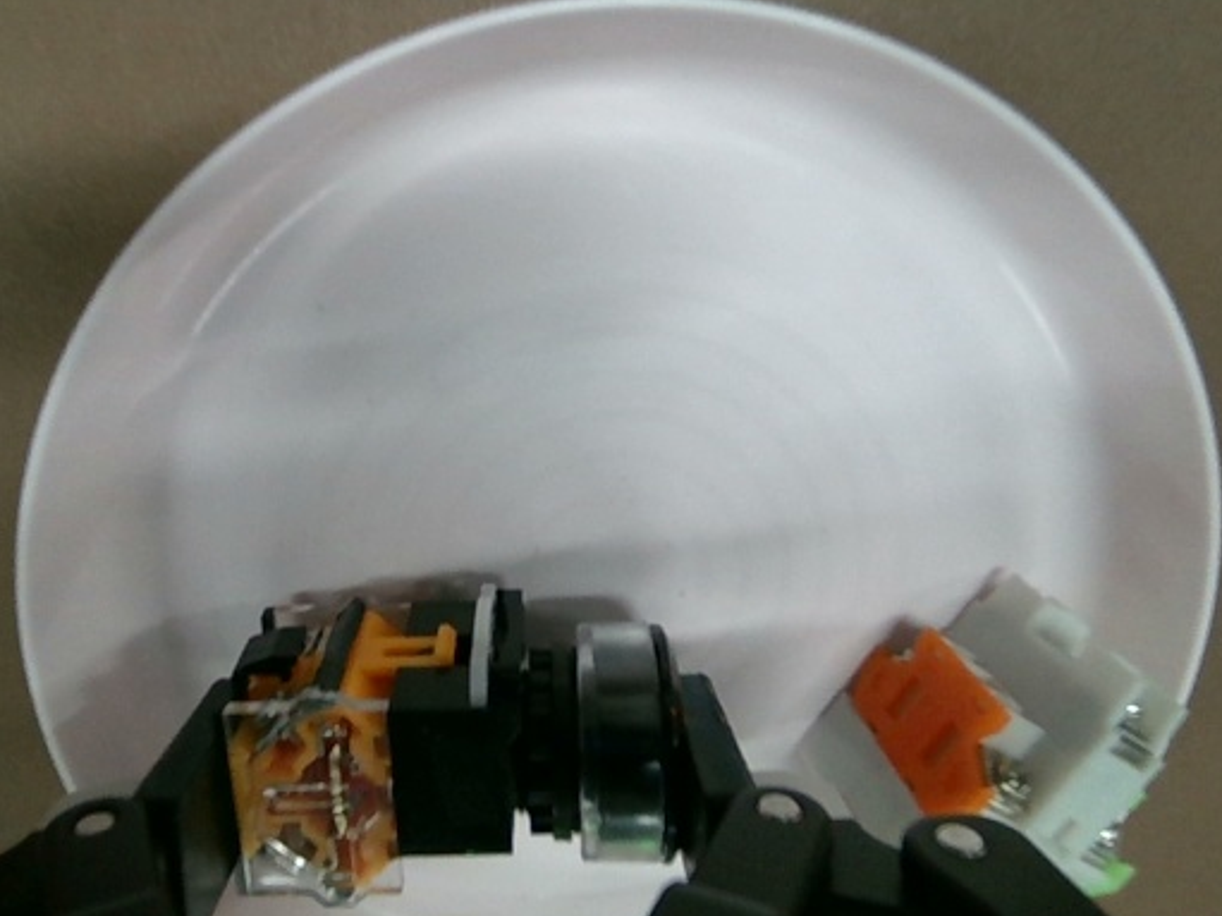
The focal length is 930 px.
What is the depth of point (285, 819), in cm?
12.9
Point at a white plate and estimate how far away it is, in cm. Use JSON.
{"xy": [689, 312], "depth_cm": 14.4}
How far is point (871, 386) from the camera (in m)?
0.148
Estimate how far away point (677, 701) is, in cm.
13.9
